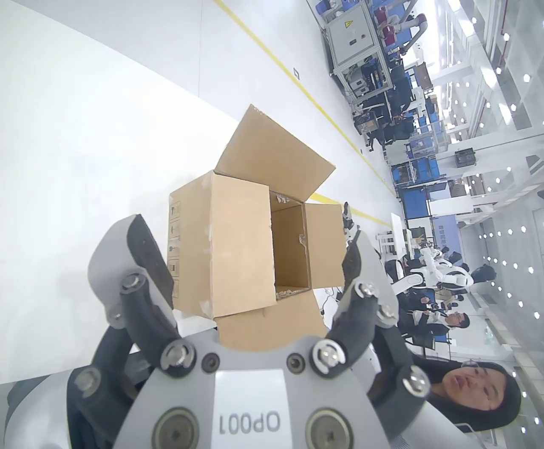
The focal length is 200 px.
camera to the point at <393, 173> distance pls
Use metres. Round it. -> 7.1 meters
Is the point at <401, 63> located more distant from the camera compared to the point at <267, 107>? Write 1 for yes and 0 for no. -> 1
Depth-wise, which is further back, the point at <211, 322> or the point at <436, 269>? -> the point at <436, 269>
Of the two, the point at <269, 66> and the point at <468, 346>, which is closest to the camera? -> the point at <269, 66>
